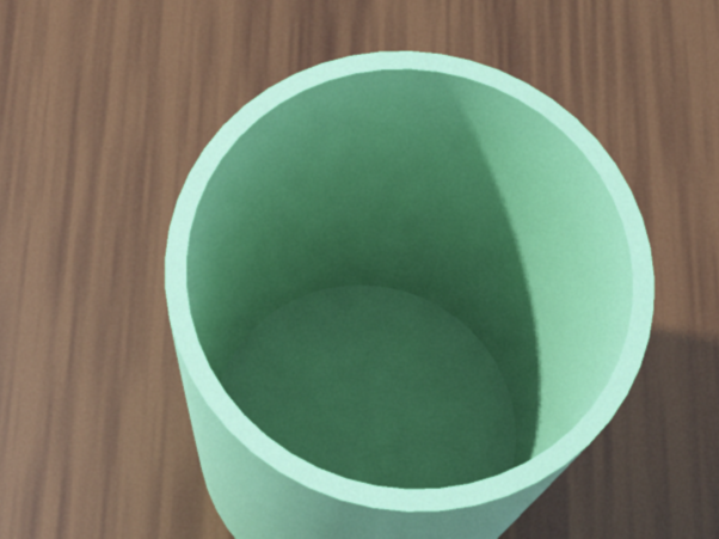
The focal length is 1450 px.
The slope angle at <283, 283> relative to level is 89°.
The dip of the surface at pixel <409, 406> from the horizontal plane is 0°.
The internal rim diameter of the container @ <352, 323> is 9.5cm.
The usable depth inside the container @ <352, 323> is 14.3cm.
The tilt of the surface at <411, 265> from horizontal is 89°.
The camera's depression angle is 70°.
